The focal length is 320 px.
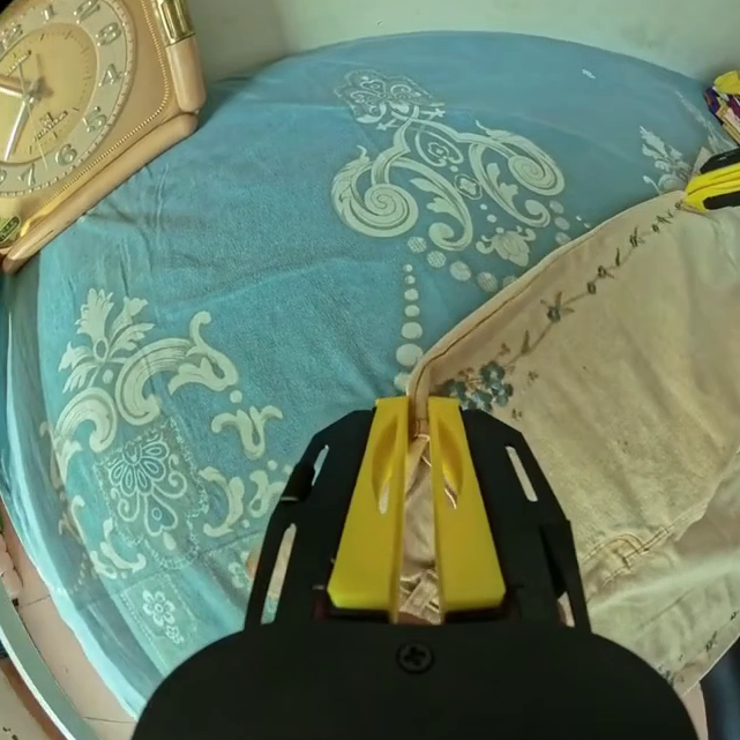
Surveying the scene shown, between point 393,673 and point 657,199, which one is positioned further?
point 657,199

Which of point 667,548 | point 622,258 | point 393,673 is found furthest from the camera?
point 622,258

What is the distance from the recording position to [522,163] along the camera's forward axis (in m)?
0.32

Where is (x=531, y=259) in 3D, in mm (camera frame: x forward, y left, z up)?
(297, -160, 118)

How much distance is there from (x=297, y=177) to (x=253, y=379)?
0.22 meters

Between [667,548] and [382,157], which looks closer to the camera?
[667,548]

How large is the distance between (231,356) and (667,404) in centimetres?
42.8

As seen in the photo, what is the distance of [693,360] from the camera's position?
9.42 inches

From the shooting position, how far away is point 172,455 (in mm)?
269

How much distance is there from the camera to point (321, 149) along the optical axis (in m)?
0.33

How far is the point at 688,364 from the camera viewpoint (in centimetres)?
23.9

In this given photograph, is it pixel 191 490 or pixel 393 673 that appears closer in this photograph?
pixel 393 673

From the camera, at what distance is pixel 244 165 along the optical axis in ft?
1.09

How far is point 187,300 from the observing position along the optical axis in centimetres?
29.9

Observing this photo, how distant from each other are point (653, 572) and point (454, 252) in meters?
0.39

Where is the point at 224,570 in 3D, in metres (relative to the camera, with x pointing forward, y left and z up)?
(0.244, 0.138, -0.174)

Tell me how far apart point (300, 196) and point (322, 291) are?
0.12 metres

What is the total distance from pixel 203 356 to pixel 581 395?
1.135 ft

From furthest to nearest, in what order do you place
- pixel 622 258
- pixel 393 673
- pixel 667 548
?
pixel 622 258 → pixel 667 548 → pixel 393 673

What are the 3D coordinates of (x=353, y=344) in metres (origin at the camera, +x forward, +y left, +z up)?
(0.284, 0.014, 0.022)

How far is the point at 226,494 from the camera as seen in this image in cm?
26.0

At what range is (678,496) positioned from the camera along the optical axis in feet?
0.69

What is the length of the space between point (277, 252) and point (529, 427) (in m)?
0.28
